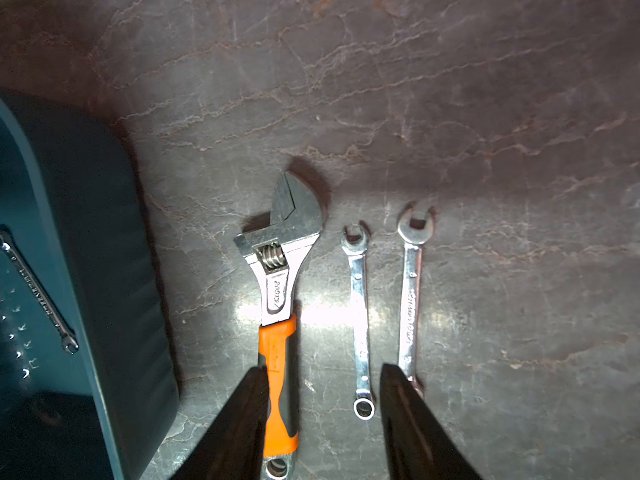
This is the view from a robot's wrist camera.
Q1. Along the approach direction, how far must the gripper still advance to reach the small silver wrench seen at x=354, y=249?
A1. 82 mm

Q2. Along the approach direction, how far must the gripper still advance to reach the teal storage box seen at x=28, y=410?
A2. 75 mm

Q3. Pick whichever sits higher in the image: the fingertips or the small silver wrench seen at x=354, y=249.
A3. the small silver wrench seen at x=354, y=249

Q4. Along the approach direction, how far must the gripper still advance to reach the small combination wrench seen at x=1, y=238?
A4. 112 mm

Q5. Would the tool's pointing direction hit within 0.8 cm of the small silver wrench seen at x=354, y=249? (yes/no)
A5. no

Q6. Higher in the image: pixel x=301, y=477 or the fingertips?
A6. the fingertips

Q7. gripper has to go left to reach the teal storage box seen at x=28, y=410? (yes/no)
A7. yes

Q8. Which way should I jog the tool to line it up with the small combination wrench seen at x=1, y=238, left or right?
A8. left

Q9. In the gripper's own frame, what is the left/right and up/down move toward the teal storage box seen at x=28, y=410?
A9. 233 mm left and 137 mm down

